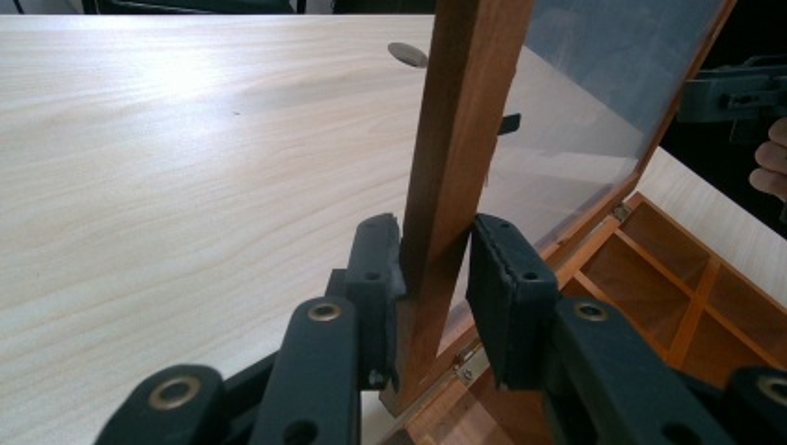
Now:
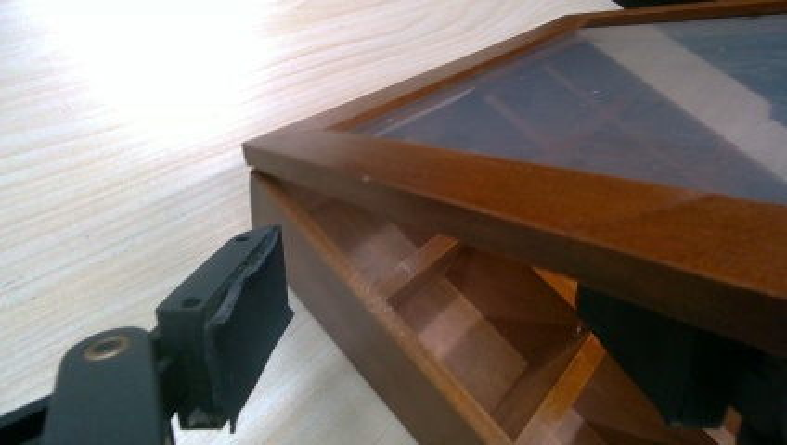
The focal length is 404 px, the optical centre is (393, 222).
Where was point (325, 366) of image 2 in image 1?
out of view
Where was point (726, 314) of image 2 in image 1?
on the gripper
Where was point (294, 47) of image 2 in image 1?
[369, 175]
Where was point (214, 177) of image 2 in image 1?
hidden
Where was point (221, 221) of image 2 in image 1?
hidden
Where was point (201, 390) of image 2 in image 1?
on the gripper
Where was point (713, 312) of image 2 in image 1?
on the gripper
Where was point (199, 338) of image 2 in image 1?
on the gripper
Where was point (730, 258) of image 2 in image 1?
on the gripper
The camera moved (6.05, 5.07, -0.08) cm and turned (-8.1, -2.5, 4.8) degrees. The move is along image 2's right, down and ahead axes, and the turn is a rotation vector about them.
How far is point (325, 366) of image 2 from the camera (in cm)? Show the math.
Match in image 1: out of view, so can't triangulate
Estimated depth ≈ 16.9 cm
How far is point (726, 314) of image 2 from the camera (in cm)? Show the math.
Match in image 1: it moves with the camera, so can't triangulate
Estimated depth ≈ 5.1 cm
